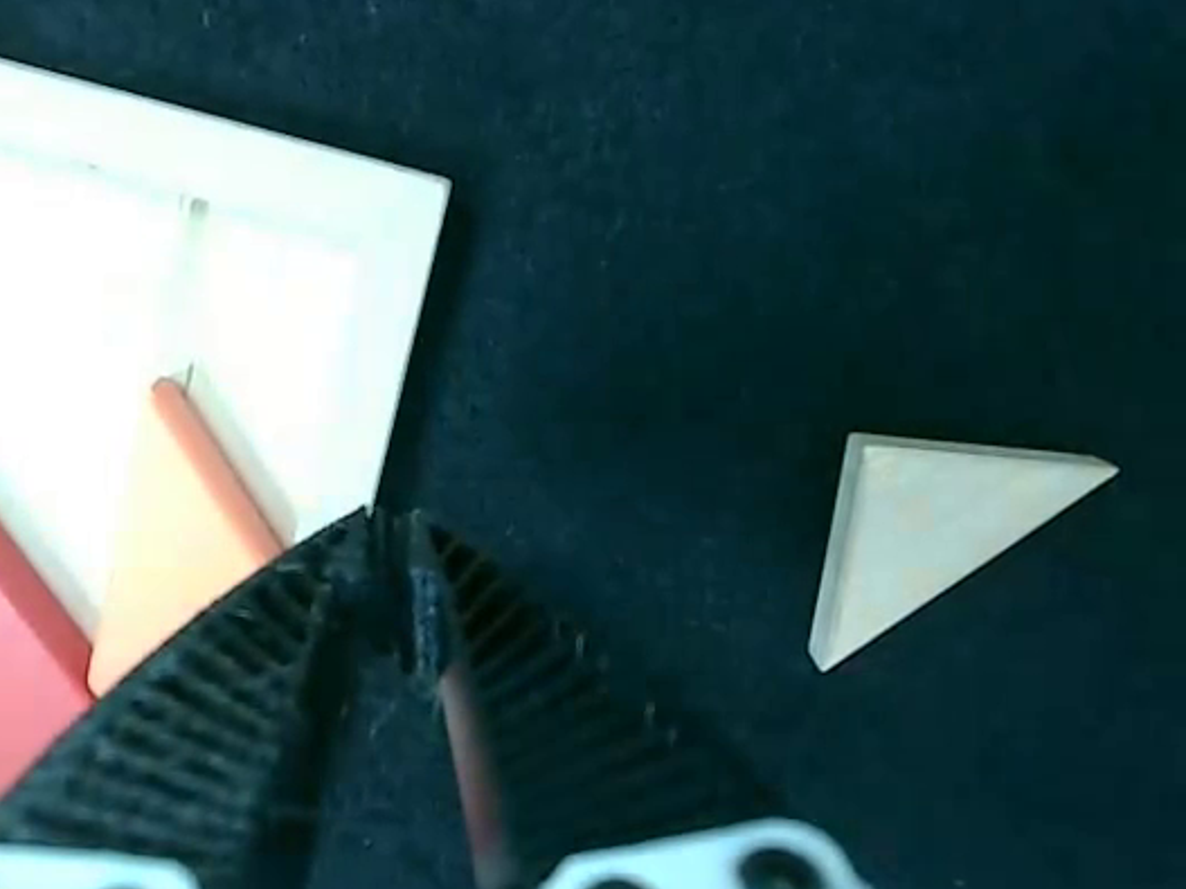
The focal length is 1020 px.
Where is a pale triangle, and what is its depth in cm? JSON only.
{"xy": [939, 523], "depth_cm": 14.5}
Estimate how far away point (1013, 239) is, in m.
0.142
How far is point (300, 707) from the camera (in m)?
0.097
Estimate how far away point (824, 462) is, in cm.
15.1
